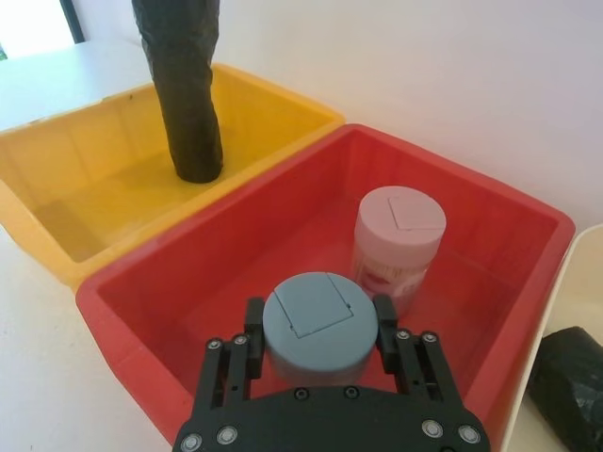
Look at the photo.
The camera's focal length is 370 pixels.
Input: Checking: how far is the pink-capped jar located at (x=398, y=245) from the spot at (x=481, y=289) in mm? Tell me briefly.
Output: Looks like 114 mm.
Input: Please determine how far apart the grey-capped jar located at (x=319, y=323) and the spot at (x=286, y=233) are. (in mm) Answer in a sentence.
Output: I get 143 mm.
Input: Could you estimate how far the grey-capped jar located at (x=319, y=323) is from the camera in mm? Tell me briefly.
Output: Approximately 157 mm.
Input: Report the depth value at the pink-capped jar located at (x=398, y=245). (in mm) Answer in a sentence.
Output: That's 192 mm.
